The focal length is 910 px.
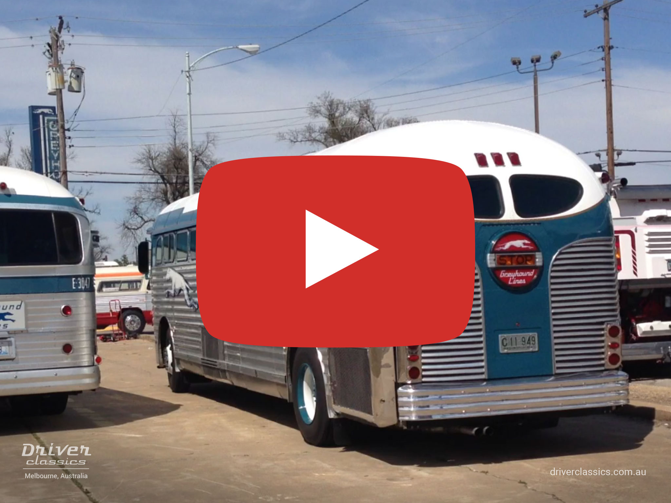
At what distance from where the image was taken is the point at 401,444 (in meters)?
9.77

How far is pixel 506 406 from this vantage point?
322 inches

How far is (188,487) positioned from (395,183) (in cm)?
324

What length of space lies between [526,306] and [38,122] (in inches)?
1235

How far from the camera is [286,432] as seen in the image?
1091 cm

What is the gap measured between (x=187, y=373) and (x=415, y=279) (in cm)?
939

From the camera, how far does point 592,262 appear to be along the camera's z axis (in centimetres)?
863

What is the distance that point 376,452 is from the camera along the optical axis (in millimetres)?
9328

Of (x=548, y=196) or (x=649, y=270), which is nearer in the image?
(x=548, y=196)

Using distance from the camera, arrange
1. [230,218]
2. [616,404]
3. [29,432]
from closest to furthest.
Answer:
[230,218]
[616,404]
[29,432]

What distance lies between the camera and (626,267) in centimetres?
1355

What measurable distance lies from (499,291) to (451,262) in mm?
1254

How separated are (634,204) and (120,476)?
980 centimetres

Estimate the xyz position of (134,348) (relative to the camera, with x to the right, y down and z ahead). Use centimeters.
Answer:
(-620, 299, 2816)

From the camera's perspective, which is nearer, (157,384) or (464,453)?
(464,453)

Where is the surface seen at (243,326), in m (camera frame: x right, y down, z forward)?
(-0.68, 0.56, 6.81)

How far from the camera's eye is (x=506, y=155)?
869 centimetres

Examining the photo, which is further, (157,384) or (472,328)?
(157,384)

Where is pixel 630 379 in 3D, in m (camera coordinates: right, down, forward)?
(4.59, 1.99, 14.19)

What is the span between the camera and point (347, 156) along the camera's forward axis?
28.2 ft

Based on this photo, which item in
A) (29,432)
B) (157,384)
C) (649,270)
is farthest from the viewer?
(157,384)

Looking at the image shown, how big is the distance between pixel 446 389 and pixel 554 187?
2250 mm

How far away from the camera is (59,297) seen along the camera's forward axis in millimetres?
11180
